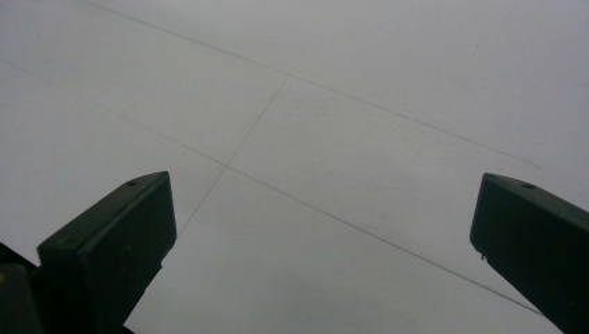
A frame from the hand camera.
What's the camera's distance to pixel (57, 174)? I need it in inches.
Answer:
8.3
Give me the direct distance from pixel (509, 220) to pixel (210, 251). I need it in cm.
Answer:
15.5
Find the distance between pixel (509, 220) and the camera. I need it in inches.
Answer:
3.1
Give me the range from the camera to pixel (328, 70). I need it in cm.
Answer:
24.6
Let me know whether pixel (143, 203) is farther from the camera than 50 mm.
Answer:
Yes
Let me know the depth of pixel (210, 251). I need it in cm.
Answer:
18.4
